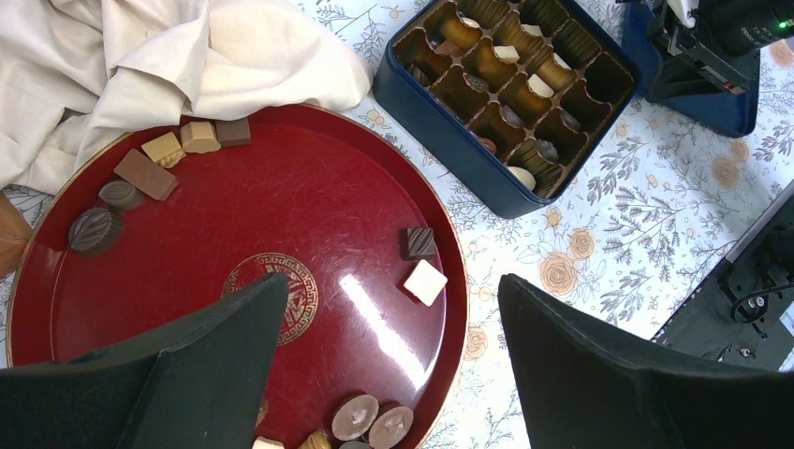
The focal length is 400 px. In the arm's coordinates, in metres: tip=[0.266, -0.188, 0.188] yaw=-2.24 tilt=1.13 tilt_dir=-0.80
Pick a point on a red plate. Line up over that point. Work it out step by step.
Red plate: pixel (296, 203)
Spot straight below the gripper: (339, 305)
Error right in the image ≈ -0.037 m
Error up in the image ≈ 0.078 m
Image right, in the arm's axes = (cos(yaw), sin(yaw)) = (cos(-2.24), sin(-2.24)) = (-0.620, -0.784)
Image up, in the arm's axes = (-sin(yaw), cos(yaw)) = (0.784, -0.620)
Move = error right * image right + error up * image up = -0.037 * (-0.620, -0.784) + 0.078 * (0.784, -0.620) = (0.084, -0.019) m
Goal = tip + move = (0.266, -0.188) + (0.084, -0.019) = (0.350, -0.207) m
Length of the move = sqrt(0.084^2 + (-0.019)^2) = 0.086 m
Lined up already (within 0.02 m)? 0.086 >= 0.02, so no
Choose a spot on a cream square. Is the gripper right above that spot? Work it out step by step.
Cream square: pixel (425, 282)
Spot straight below the gripper: (339, 305)
Error right in the image ≈ 0.065 m
Error up in the image ≈ 0.017 m
Image right, in the arm's axes = (cos(yaw), sin(yaw)) = (cos(-2.24), sin(-2.24)) = (-0.620, -0.784)
Image up, in the arm's axes = (-sin(yaw), cos(yaw)) = (0.784, -0.620)
Move = error right * image right + error up * image up = 0.065 * (-0.620, -0.784) + 0.017 * (0.784, -0.620) = (-0.027, -0.062) m
Goal = tip + move = (0.266, -0.188) + (-0.027, -0.062) = (0.239, -0.250) m
Length of the move = sqrt((-0.027)^2 + (-0.062)^2) = 0.068 m
Lined up (within 0.02 m)? 0.068 >= 0.02, so no
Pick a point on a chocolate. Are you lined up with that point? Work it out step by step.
Chocolate: pixel (95, 231)
Spot straight below the gripper: (339, 305)
Error right in the image ≈ -0.166 m
Error up in the image ≈ 0.044 m
Image right, in the arm's axes = (cos(yaw), sin(yaw)) = (cos(-2.24), sin(-2.24)) = (-0.620, -0.784)
Image up, in the arm's axes = (-sin(yaw), cos(yaw)) = (0.784, -0.620)
Move = error right * image right + error up * image up = -0.166 * (-0.620, -0.784) + 0.044 * (0.784, -0.620) = (0.137, 0.103) m
Goal = tip + move = (0.266, -0.188) + (0.137, 0.103) = (0.403, -0.085) m
Length of the move = sqrt(0.137^2 + 0.103^2) = 0.171 m
Lined up (within 0.02 m)? 0.171 >= 0.02, so no
